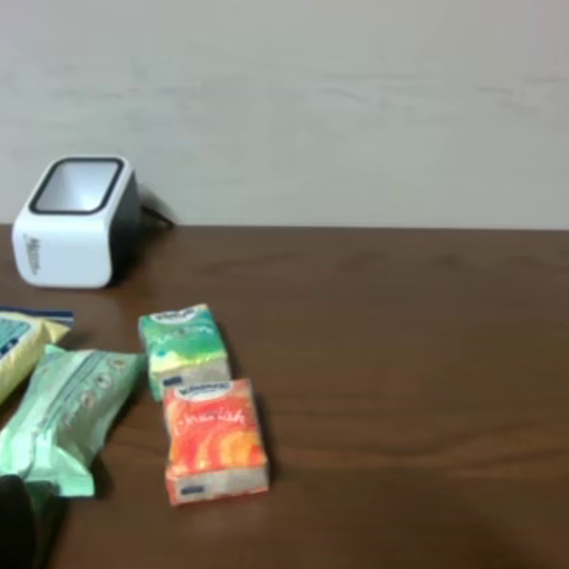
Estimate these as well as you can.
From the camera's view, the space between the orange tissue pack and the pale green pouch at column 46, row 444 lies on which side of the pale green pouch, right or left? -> Right.
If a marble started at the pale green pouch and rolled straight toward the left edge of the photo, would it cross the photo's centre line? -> No.
